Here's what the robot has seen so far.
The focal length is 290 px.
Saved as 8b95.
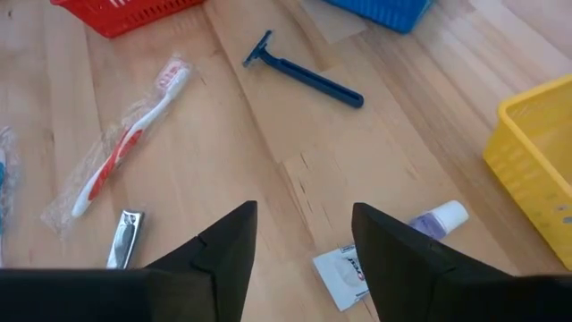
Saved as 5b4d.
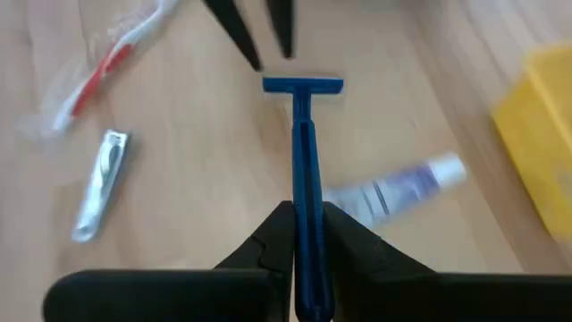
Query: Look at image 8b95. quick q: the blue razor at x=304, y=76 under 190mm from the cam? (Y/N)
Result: N.
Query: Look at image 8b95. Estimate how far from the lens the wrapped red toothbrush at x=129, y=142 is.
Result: 252mm.
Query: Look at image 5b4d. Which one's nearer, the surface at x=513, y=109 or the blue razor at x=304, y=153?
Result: The blue razor at x=304, y=153.
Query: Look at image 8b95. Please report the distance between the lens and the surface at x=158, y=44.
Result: 305mm.
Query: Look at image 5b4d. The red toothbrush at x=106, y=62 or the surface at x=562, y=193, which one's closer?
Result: The surface at x=562, y=193.
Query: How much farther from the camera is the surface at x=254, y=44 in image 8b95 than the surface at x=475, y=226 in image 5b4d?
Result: 102mm.
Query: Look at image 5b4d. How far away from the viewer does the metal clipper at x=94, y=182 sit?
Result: 200mm.
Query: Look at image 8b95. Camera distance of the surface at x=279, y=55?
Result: 277mm.
